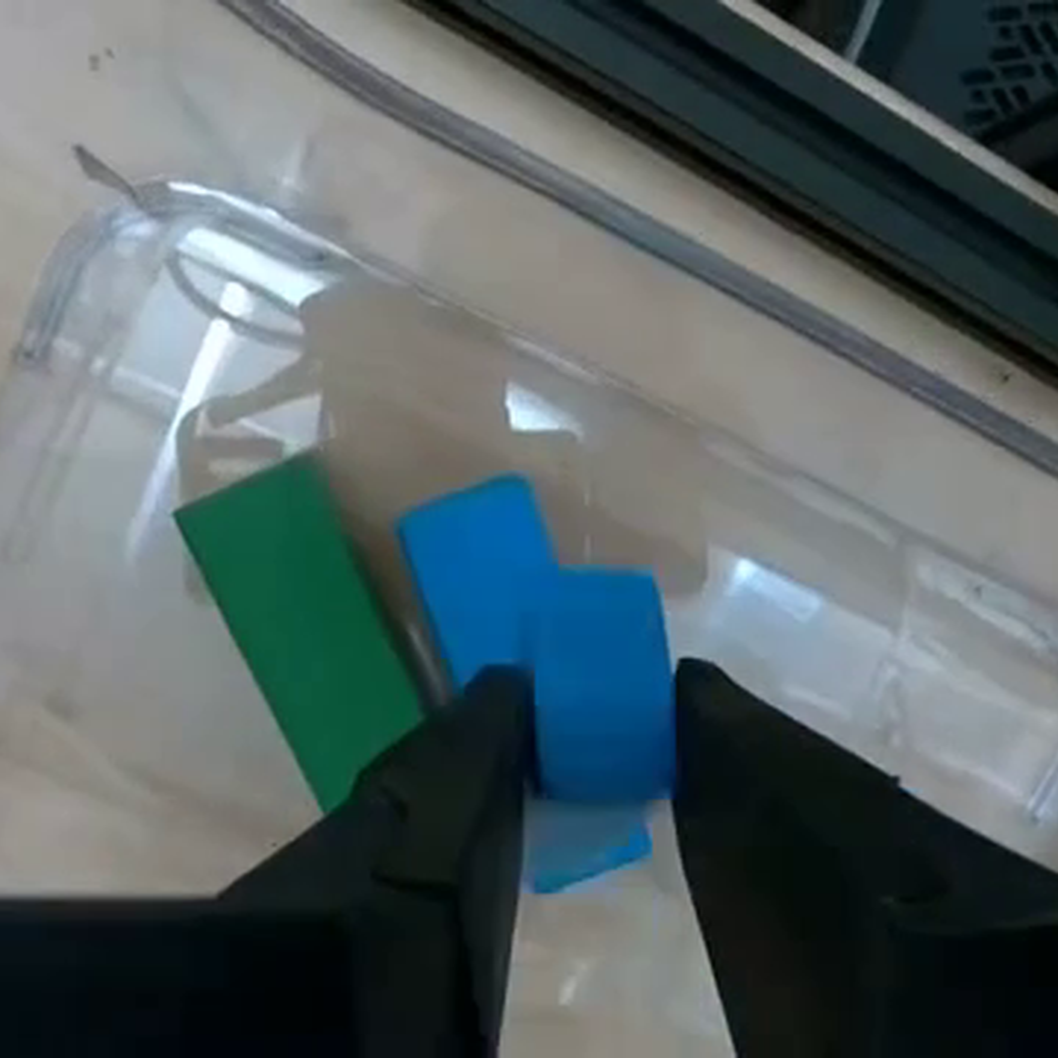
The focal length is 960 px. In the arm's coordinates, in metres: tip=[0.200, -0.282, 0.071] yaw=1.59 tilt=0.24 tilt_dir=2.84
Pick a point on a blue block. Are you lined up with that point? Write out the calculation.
Blue block: at (598, 683)
Where the gripper would land: (612, 695)
Offset right in the image ≈ -0.003 m
Offset up in the image ≈ 0.005 m
Image right, in the arm's axes = (cos(yaw), sin(yaw)) = (cos(1.59), sin(1.59)) = (-0.019, 1.000)
Image up, in the arm's axes = (-sin(yaw), cos(yaw)) = (-1.000, -0.019)
Move = offset right * image right + offset up * image up = -0.003 * (-0.019, 1.000) + 0.005 * (-1.000, -0.019) = (-0.005, -0.003) m
Target = tip + move = (0.200, -0.282) + (-0.005, -0.003) = (0.195, -0.285) m
Length of the move = sqrt((-0.005)^2 + (-0.003)^2) = 0.006 m
Lined up (within 0.02 m)? 0.006 < 0.02, so yes
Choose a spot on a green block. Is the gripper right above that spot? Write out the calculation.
Green block: at (292, 636)
Where the gripper would land: (612, 695)
Offset right in the image ≈ -0.045 m
Offset up in the image ≈ -0.006 m, ignoring height (the point only appears above the landing spot because of the viewpoint)
Image right, in the arm's axes = (cos(yaw), sin(yaw)) = (cos(1.59), sin(1.59)) = (-0.019, 1.000)
Image up, in the arm's axes = (-sin(yaw), cos(yaw)) = (-1.000, -0.019)
Move = offset right * image right + offset up * image up = -0.045 * (-0.019, 1.000) + (-0.006) * (-1.000, -0.019) = (0.007, -0.045) m
Target = tip + move = (0.200, -0.282) + (0.007, -0.045) = (0.207, -0.327) m
Length of the move = sqrt(0.007^2 + (-0.045)^2) = 0.046 m
Lined up (within 0.02 m)? 0.046 >= 0.02, so no
